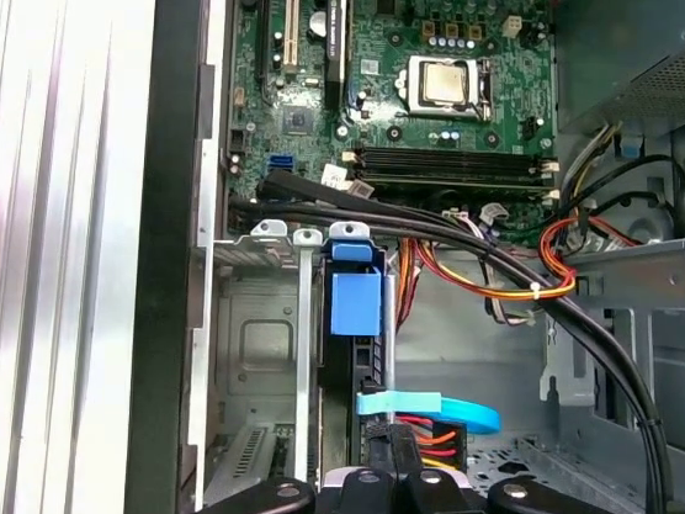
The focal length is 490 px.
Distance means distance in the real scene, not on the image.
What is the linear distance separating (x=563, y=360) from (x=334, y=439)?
7.11 inches

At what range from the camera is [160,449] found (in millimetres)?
181

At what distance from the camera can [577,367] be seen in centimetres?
31.0

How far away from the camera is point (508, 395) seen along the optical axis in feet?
1.193

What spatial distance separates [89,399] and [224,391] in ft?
0.557

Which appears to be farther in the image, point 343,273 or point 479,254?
point 479,254

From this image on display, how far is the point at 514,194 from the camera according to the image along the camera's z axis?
0.339 m

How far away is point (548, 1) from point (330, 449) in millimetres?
374

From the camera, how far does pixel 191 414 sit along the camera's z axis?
189 mm

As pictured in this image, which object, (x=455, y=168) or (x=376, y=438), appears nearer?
(x=376, y=438)

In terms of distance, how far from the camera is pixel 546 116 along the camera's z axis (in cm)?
37.0

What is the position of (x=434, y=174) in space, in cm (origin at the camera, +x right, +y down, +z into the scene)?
(6.7, -6.0, 35.3)

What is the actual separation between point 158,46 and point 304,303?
11.9 centimetres

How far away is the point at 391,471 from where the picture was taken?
12.7 cm

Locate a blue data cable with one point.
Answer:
(434, 411)

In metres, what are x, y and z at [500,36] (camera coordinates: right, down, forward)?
(0.124, -0.172, 0.372)

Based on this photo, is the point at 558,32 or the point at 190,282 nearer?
the point at 190,282

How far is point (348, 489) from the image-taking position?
10.8 centimetres
